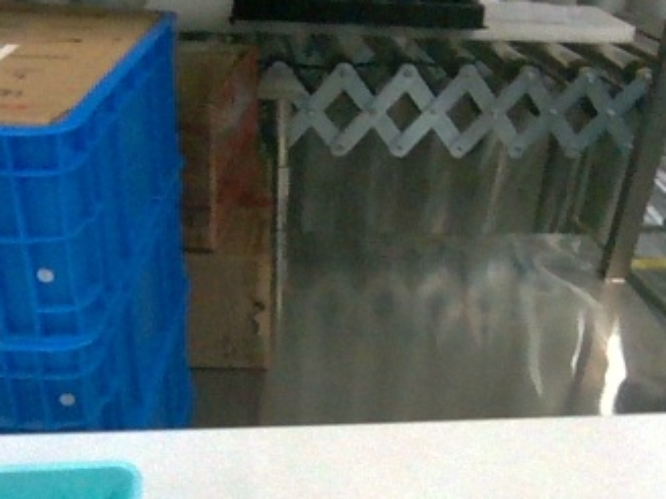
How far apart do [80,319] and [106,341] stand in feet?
0.18

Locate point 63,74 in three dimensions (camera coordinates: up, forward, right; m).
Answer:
(0.141, 0.676, -0.220)

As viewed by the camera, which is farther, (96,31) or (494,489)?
(96,31)

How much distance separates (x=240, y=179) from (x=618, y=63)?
81.6 centimetres

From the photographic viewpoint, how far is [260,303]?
1.07 meters

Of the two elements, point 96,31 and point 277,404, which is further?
point 277,404

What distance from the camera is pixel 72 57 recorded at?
2.378 feet

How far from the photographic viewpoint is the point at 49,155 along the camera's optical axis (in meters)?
0.53

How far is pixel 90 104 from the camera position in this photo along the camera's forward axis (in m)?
0.58

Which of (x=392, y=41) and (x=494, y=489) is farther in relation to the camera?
(x=392, y=41)

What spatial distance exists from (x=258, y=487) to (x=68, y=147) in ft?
0.85

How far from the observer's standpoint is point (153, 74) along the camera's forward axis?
0.78 meters

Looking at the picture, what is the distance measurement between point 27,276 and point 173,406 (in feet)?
1.32

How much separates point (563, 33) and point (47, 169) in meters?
1.34

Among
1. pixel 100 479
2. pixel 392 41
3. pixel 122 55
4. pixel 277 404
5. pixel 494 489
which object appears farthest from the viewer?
pixel 392 41

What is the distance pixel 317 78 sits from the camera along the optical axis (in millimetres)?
1475

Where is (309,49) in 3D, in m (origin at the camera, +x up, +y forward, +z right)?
(0.359, 1.541, -0.046)

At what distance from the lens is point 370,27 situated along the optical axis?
5.153 feet

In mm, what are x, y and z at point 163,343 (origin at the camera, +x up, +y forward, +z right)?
(-104, 875, -186)

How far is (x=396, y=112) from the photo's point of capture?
4.985ft

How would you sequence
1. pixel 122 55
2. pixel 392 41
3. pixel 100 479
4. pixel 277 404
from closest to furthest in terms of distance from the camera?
pixel 100 479, pixel 122 55, pixel 277 404, pixel 392 41

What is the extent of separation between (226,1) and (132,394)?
46.83 inches

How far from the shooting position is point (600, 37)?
1.66m
